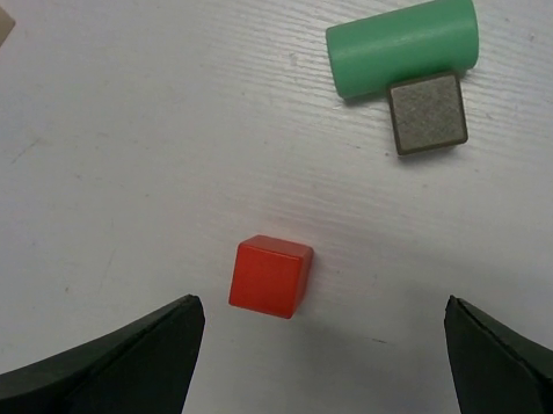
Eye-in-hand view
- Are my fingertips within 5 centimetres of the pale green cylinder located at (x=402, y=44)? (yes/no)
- No.
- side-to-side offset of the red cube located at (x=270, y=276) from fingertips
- My estimate is 2.6 centimetres to the left.
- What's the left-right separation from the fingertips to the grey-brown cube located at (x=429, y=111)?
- Roughly 4.1 centimetres to the right for the grey-brown cube located at (x=429, y=111).
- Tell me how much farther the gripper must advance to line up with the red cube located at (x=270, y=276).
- Approx. 4.0 centimetres.
